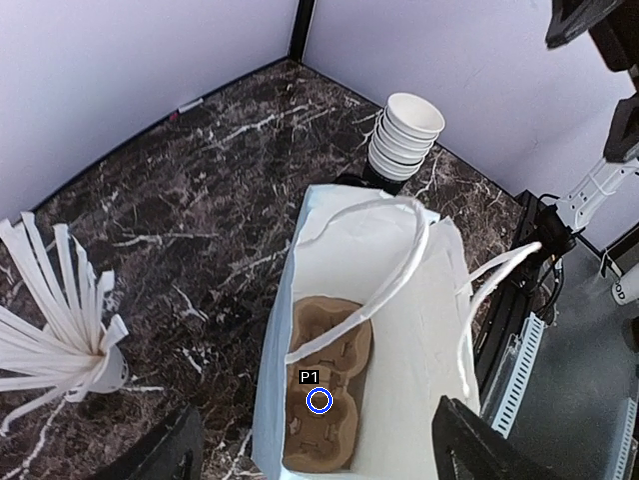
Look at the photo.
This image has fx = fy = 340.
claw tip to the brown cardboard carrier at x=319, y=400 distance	309 millimetres.
